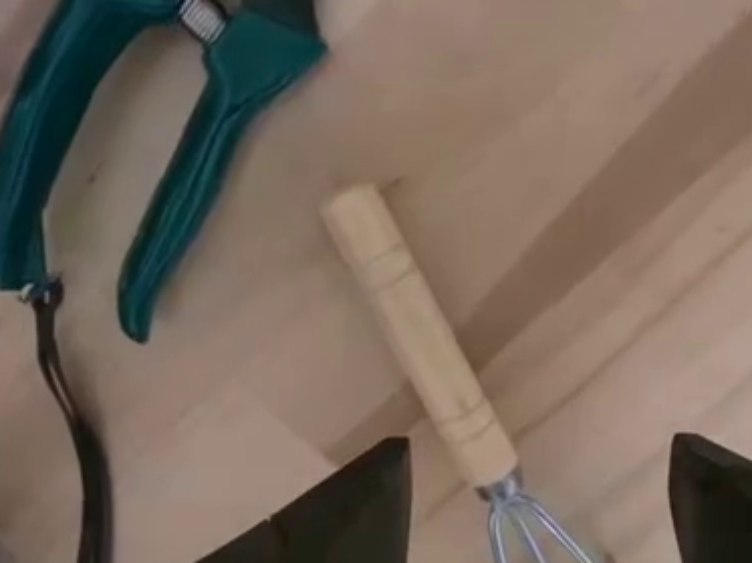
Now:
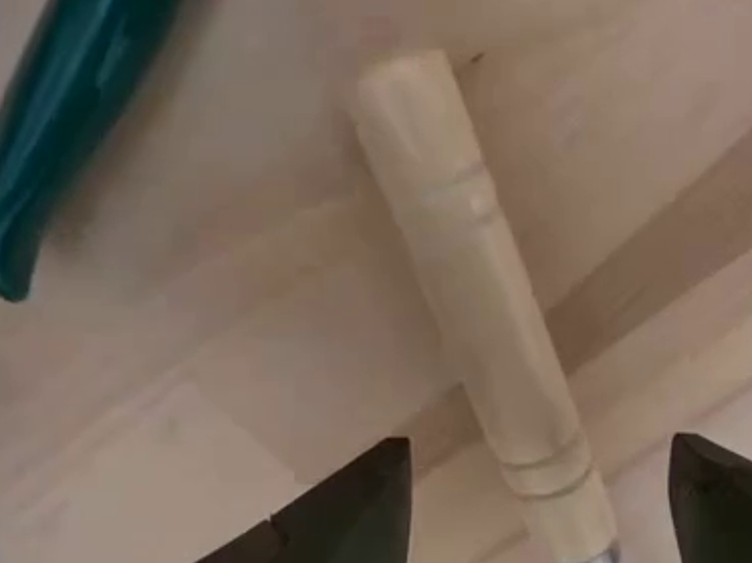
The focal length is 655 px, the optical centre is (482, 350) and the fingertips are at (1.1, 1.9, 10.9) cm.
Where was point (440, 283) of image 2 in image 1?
[383, 313]
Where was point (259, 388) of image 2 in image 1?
[283, 387]
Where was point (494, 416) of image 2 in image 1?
[426, 394]
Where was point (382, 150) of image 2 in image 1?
[342, 241]
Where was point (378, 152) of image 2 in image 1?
[340, 242]
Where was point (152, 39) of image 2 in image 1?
[216, 186]
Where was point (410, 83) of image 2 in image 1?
[354, 204]
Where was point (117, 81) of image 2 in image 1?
[198, 215]
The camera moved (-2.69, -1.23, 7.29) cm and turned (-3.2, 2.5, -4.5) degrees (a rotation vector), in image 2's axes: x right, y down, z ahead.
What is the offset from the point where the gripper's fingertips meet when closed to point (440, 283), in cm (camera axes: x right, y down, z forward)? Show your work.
In image 1: (383, 313)
Lens distortion: small
With the camera's turn undone = (383, 313) rotated by (3.2, -2.5, 4.5) degrees = (358, 267)
Disparity in x = 358 - 440 = -82 px
Pixels from centre = 358 - 482 = -124 px
Depth = (focal length × move right - pixels from centre × move ahead) / disparity = (655 × (-2.69) - (-124) × 7.29) / (-82) = (-1761.95 - (-903.96)) / (-82) = -857.99 / (-82) = 10.5 cm
Right of the camera = (x - centre x) × depth / focal length = (440 - 482) × 10.5 / 655 = -0.7 cm
Down from the camera = (y - centre y) × depth / focal length = (283 - 350) × 10.5 / 655 = -1.1 cm
From the fingertips = (right, down, depth) - fingertips = (-0.7, -1.1, 10.5) - (1.1, 1.9, 10.9) = (-1.8, -3.0, -0.4) cm
Would closing now pinch that exact spot? no
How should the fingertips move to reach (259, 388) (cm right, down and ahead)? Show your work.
In image 1: (283, 387)
Lens distortion: small
With the camera's turn undone = (283, 387) rotated by (3.2, -2.5, 4.5) degrees = (251, 334)
Disparity in y = 334 - 388 = -54 px
Pixels from centre = 334 - 350 = -16 px
Depth = (focal length × move down - pixels from centre × move ahead) / disparity = (655 × (-1.23) - (-16) × 7.29) / (-54) = (-805.65 - (-116.64)) / (-54) = -689.01 / (-54) = 12.8 cm
Right of the camera = (x - centre x) × depth / focal length = (259 - 482) × 12.8 / 655 = -4.4 cm
Down from the camera = (y - centre y) × depth / focal length = (388 - 350) × 12.8 / 655 = 0.7 cm
From the fingertips = (right, down, depth) - fingertips = (-4.4, 0.7, 12.8) - (1.1, 1.9, 10.9) = (-5.5, -1.2, 1.9) cm
Would closing now pinch that exact spot? no
